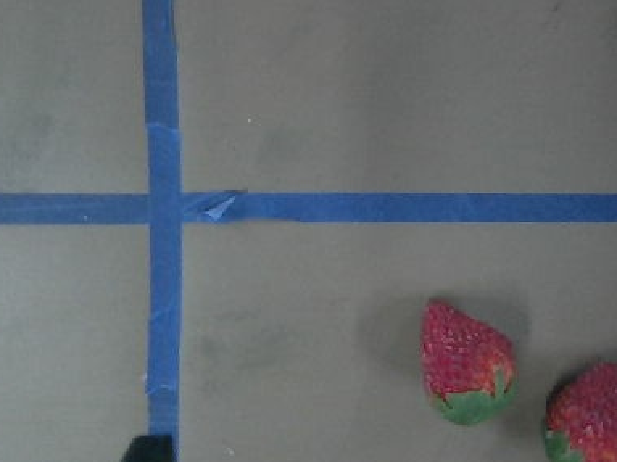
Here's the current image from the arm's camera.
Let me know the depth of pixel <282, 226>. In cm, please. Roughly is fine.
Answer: 24 centimeters
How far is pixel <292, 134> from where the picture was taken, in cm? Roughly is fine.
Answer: 23 centimeters
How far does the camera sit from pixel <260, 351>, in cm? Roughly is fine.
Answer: 25 centimeters
